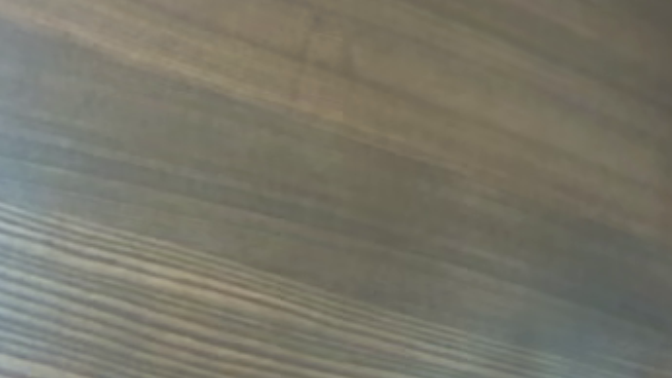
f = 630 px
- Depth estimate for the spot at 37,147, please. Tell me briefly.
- Its depth is about 39.3 centimetres.
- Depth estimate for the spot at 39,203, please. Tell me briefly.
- Its depth is about 38.1 centimetres.
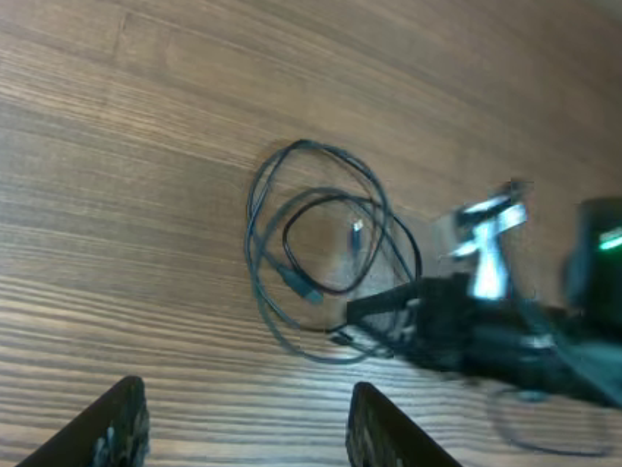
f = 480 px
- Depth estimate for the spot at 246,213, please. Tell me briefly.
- Its depth is about 39.5 centimetres.
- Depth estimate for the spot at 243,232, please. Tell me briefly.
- Its depth is about 39.1 centimetres.
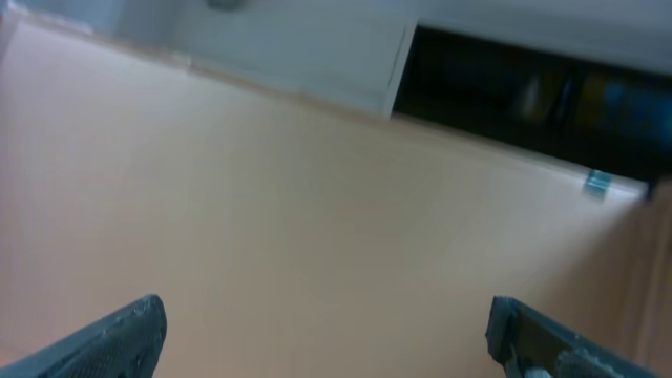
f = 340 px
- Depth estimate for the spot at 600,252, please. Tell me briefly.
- Its depth is about 71.3 centimetres.
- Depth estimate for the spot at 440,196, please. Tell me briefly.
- Its depth is about 74.8 centimetres.
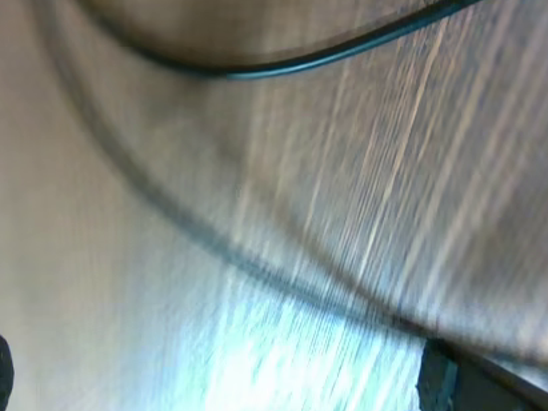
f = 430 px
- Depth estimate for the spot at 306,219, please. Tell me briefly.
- Its depth is about 11.5 centimetres.
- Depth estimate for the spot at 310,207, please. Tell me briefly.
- Its depth is about 11.4 centimetres.
